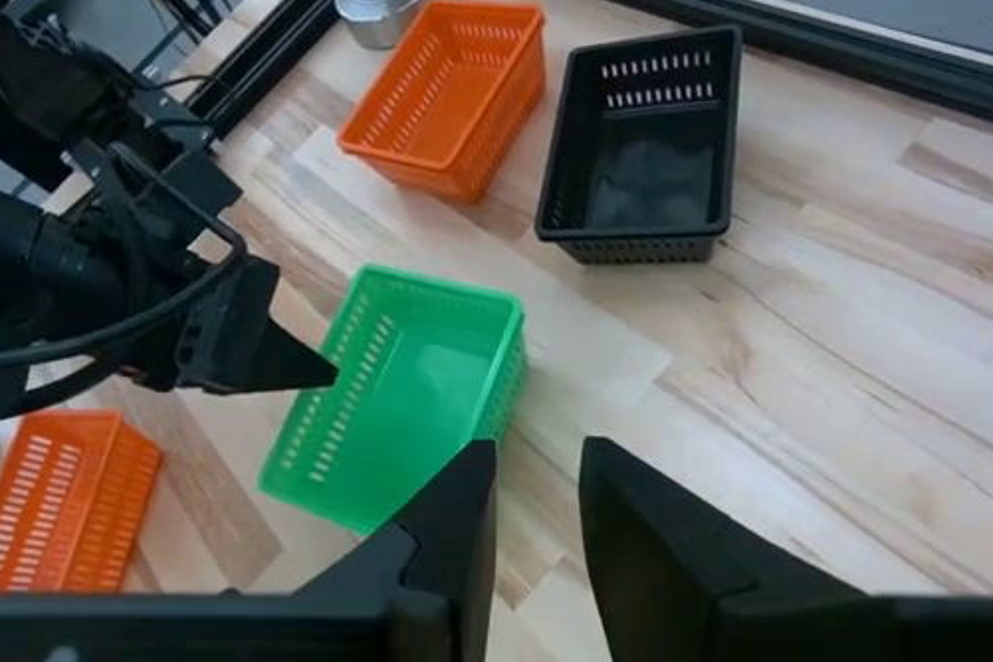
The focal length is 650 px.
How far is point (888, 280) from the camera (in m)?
0.367
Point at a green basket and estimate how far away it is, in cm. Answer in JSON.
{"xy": [425, 339], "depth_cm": 45.5}
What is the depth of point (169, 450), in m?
0.526
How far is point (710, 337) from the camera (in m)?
0.393
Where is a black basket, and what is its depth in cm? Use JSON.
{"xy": [637, 187], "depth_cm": 45.2}
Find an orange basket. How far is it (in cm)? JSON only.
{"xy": [442, 111], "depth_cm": 55.2}
